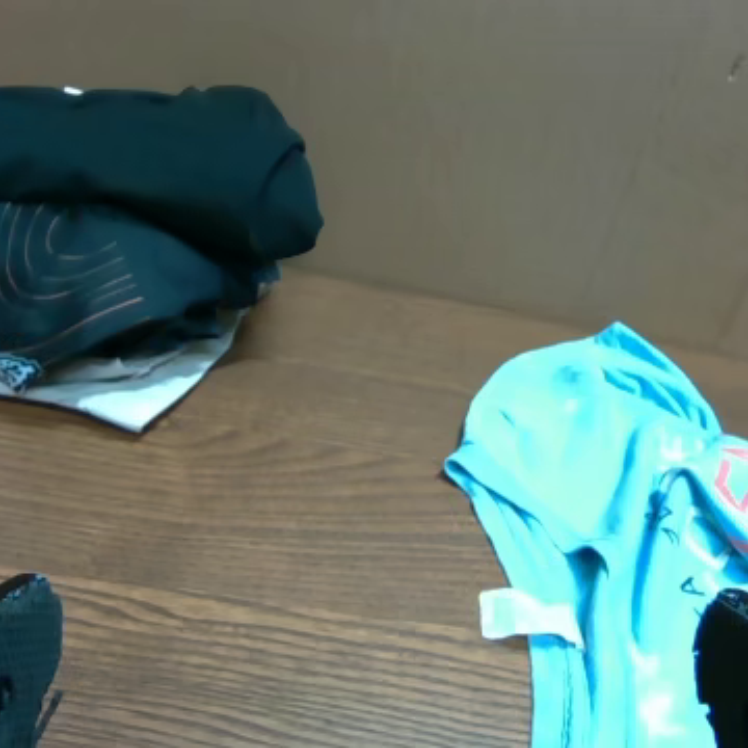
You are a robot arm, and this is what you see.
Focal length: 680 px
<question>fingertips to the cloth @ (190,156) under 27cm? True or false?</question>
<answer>False.</answer>
